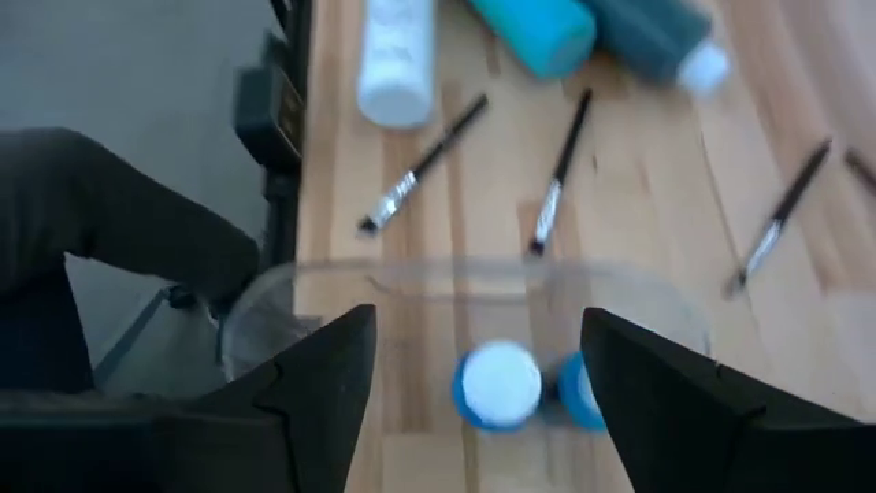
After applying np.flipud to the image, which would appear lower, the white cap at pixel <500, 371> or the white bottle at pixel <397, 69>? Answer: the white bottle
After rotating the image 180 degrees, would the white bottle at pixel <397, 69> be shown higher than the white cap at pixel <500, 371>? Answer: no
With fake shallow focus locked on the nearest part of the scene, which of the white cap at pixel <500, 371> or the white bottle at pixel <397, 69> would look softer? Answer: the white bottle
